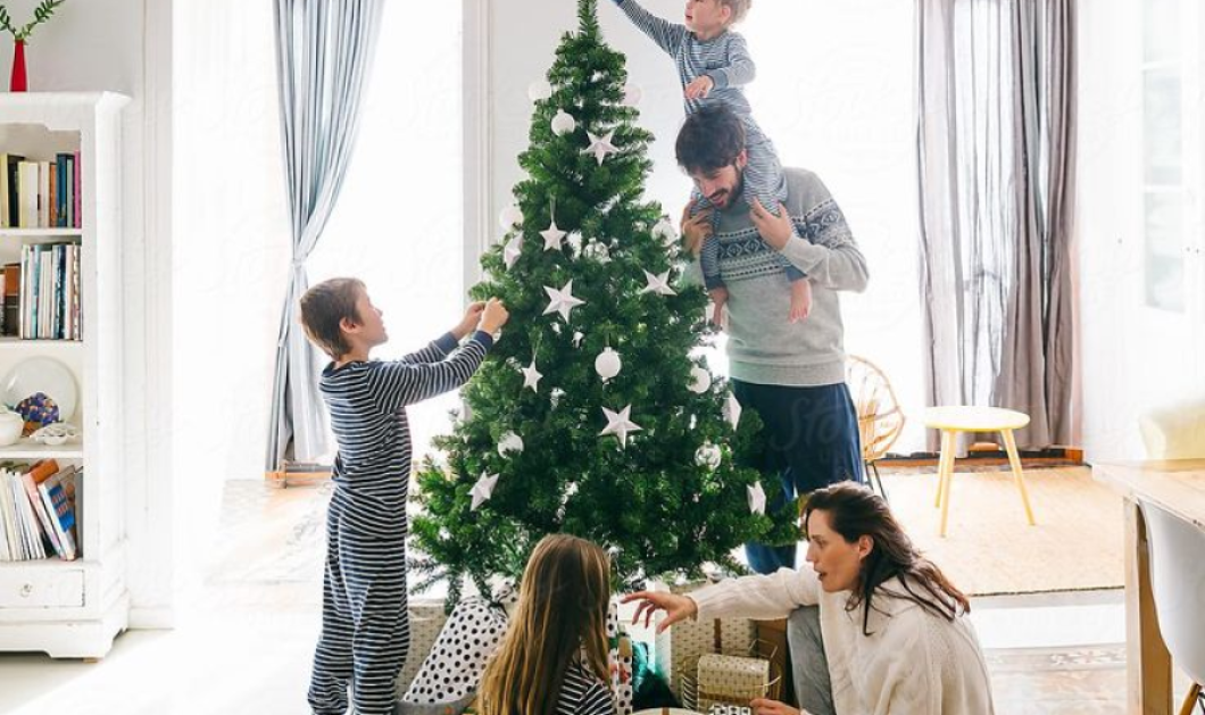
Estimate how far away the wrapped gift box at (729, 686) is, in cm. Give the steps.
Endpoints: (696, 682), (770, 682)
True size ≈ 16.2 cm
Apparent size = 770 - 696 = 74 px
Focal length ≈ 1250 px
Distance = focal length * true size / apparent size = 1250 * 16.2 / 74 = 273.6 cm
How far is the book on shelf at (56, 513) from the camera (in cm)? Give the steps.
Endpoints: (58, 469), (64, 559)
True size ≈ 26.6 cm
Apparent size = sqrt((64 - 58)^2 + (559 - 469)^2) = 90 px
Distance = focal length * true size / apparent size = 1250 * 26.6 / 90 = 369.4 cm
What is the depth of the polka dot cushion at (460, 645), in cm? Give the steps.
Endpoints: (493, 599), (432, 706)
True size ≈ 27.2 cm
Apparent size = sqrt((493 - 432)^2 + (706 - 599)^2) = 123 px
Distance = focal length * true size / apparent size = 1250 * 27.2 / 123 = 276.4 cm
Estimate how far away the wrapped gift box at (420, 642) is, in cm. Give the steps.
Endpoints: (417, 599), (402, 696)
True size ≈ 23.3 cm
Apparent size = sqrt((417 - 402)^2 + (696 - 599)^2) = 98 px
Distance = focal length * true size / apparent size = 1250 * 23.3 / 98 = 297.2 cm
